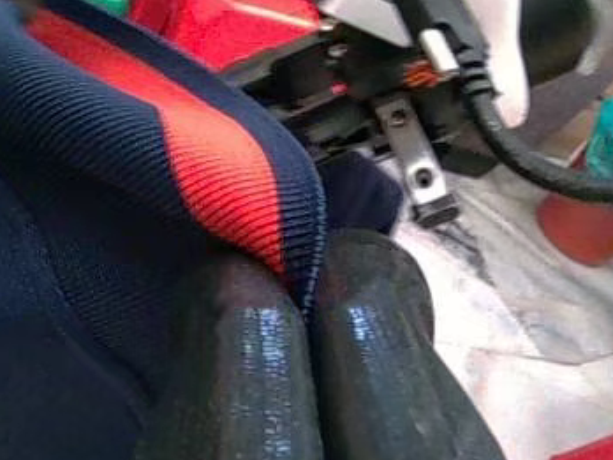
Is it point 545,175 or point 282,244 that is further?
point 545,175

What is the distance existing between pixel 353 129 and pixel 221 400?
15.8cm

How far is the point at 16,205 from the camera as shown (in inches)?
4.33

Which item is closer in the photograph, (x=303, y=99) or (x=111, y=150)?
(x=111, y=150)

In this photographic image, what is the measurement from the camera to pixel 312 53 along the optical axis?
0.210 metres

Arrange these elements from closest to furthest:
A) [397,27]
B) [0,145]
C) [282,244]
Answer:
[282,244]
[0,145]
[397,27]

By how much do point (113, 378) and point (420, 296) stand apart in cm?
5.7

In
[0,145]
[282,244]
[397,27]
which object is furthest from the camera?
[397,27]

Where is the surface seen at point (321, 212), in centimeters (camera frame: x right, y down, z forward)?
(0.2, -0.2, 8.5)

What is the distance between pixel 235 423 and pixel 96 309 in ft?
0.187

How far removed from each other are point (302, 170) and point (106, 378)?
0.174 ft

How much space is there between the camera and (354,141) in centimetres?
21.6

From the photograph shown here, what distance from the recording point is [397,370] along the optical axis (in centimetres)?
6.7

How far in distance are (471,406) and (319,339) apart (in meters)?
0.016

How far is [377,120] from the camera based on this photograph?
205mm

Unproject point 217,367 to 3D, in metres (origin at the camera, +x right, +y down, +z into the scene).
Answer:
(-0.008, 0.013, 0.065)

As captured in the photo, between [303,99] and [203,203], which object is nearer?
[203,203]

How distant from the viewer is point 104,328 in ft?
0.362

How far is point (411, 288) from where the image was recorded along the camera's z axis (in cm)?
8.3

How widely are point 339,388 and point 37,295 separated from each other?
65mm

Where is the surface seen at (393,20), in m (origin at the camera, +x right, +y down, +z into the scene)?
(0.020, -0.050, 0.172)

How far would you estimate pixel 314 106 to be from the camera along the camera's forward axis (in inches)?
8.41

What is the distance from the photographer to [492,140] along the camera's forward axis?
0.597 feet
